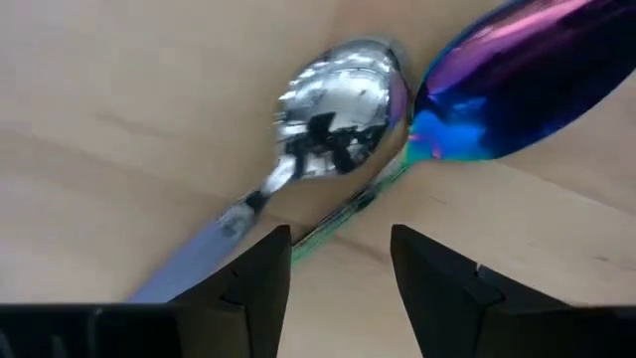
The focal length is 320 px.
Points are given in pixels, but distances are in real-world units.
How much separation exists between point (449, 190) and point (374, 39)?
5.9 centimetres

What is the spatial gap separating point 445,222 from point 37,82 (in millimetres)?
147

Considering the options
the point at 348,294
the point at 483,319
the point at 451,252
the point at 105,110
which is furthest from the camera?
the point at 348,294

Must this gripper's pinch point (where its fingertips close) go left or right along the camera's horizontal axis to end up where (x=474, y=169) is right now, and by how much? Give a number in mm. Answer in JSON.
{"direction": "right", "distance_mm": 46}

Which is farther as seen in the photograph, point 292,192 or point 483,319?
point 292,192

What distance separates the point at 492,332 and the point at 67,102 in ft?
0.44

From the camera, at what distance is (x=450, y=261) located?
0.258 ft

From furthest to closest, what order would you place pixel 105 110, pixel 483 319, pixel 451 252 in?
1. pixel 105 110
2. pixel 451 252
3. pixel 483 319

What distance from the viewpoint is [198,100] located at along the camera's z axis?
10.6cm

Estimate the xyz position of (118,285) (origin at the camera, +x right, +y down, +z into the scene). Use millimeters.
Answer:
(-75, 40, 123)

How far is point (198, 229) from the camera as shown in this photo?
117 millimetres

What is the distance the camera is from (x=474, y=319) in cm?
6.4

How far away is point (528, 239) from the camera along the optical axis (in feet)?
0.40

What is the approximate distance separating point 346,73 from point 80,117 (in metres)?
0.09

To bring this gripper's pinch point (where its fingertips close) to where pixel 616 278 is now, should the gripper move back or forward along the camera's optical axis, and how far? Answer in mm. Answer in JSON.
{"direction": "forward", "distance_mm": 20}

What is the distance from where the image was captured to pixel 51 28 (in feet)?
0.32

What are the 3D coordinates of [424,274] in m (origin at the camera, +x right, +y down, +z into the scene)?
(0.029, 0.024, 0.084)

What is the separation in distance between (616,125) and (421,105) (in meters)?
0.07

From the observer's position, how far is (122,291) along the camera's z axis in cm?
12.4

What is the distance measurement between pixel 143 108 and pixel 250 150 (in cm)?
3.7

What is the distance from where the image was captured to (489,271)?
2.88 inches

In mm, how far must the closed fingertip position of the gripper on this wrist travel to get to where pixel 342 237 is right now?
11

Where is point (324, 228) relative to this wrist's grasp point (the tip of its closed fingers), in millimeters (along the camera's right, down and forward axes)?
(-7, -1, 10)

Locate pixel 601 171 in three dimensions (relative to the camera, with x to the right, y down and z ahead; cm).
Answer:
(10.5, -0.4, 11.7)

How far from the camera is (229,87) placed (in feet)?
0.34

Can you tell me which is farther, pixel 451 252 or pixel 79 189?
pixel 79 189
